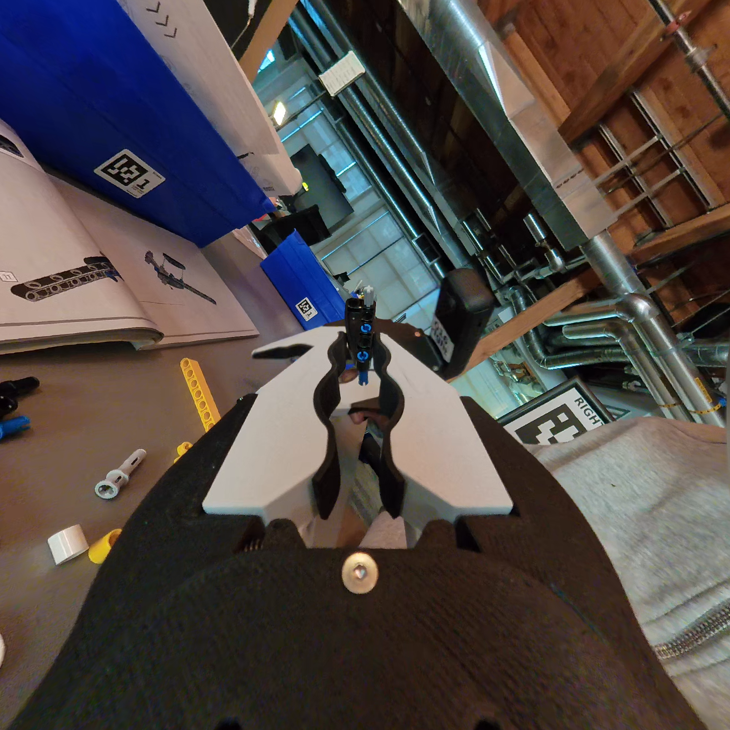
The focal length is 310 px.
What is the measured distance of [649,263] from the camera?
2460 millimetres

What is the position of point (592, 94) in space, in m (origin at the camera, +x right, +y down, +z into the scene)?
(1.605, -1.908, 2.163)

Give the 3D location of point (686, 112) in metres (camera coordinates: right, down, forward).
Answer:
(2.218, -1.739, 2.111)

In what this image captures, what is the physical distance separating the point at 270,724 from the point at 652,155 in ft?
12.20

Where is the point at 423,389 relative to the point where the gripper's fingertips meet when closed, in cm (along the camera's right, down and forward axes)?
(1.9, 2.2, -5.5)

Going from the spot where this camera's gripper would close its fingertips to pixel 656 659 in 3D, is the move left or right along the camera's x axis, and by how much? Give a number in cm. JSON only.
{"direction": "right", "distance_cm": 4.2}

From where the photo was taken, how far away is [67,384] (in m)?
0.13

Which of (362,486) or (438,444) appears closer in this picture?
(438,444)

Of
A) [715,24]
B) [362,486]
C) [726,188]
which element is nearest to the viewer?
[362,486]

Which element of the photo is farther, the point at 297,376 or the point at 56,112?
the point at 56,112

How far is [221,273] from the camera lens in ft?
1.25

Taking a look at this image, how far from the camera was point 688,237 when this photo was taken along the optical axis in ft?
7.15

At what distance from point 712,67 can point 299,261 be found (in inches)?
119.04

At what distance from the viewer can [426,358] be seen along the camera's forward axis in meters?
0.28

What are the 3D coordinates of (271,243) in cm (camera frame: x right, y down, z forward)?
(-74.8, -97.2, 244.4)

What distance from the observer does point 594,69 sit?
2423 mm

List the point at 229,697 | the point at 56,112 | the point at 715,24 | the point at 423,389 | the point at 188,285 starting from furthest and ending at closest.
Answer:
1. the point at 715,24
2. the point at 188,285
3. the point at 56,112
4. the point at 423,389
5. the point at 229,697

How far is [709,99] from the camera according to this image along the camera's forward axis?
1.98m

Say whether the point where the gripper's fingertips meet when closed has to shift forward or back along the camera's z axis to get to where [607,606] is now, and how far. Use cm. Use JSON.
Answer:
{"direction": "back", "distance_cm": 10.3}

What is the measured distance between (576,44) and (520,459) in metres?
3.84

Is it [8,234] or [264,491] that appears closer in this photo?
[264,491]

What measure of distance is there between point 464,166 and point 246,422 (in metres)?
5.13

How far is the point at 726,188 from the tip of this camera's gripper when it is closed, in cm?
347.3

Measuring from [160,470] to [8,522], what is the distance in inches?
2.14

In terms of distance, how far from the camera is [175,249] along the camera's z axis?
0.29 meters

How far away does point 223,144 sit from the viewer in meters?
0.25

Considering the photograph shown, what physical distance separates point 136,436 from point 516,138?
3161 millimetres
